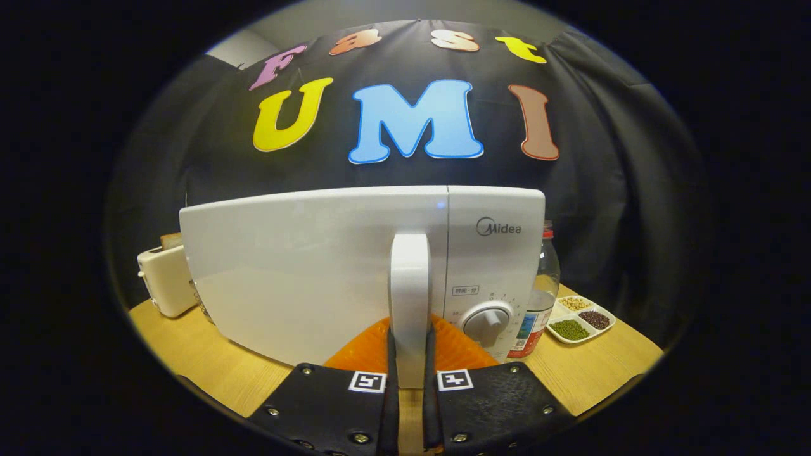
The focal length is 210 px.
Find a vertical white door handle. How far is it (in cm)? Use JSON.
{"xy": [410, 297], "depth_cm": 10.1}
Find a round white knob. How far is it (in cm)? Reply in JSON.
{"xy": [486, 322], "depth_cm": 12.7}
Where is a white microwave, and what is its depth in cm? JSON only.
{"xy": [304, 278], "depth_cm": 12.9}
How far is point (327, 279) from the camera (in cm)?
12.9
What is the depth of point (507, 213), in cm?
11.8
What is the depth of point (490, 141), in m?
0.441
